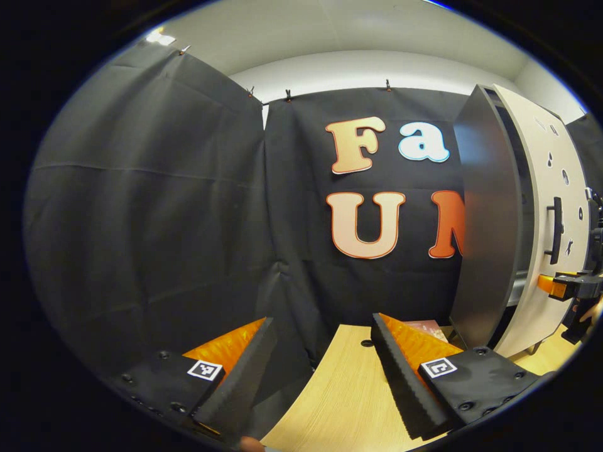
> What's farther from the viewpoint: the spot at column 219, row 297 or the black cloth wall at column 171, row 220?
The spot at column 219, row 297
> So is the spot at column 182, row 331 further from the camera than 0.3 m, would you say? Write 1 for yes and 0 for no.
1
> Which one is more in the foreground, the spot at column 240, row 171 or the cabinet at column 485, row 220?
The cabinet at column 485, row 220
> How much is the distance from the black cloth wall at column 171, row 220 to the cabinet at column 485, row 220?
Approx. 0.845 m
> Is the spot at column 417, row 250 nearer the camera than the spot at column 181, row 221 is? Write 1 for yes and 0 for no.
0
